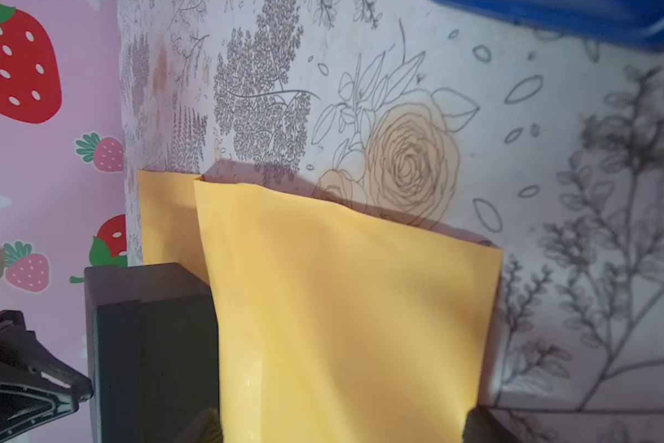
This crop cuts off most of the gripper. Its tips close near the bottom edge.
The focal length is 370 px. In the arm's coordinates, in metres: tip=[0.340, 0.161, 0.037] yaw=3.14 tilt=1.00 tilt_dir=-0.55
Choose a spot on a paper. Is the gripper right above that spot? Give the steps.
Paper: pixel (355, 300)
Spot straight below the gripper: (420, 403)
Error right in the picture ≈ -0.029 m
Error up in the picture ≈ 0.025 m
Picture right, in the arm's axes = (cos(yaw), sin(yaw)) = (cos(3.14), sin(3.14)) = (-1.000, 0.002)
Picture up, in the arm's axes = (-sin(yaw), cos(yaw)) = (-0.002, -1.000)
Move = error right · picture right + error up · picture up = -0.029 · (-1.000, 0.002) + 0.025 · (-0.002, -1.000) = (0.029, -0.025) m
Goal = tip + move = (0.340, 0.161) + (0.029, -0.025) = (0.369, 0.136) m
Distance to move = √(0.029² + (-0.025)²) = 0.038 m
Lined up (within 0.02 m)? 0.038 ≥ 0.02, so no
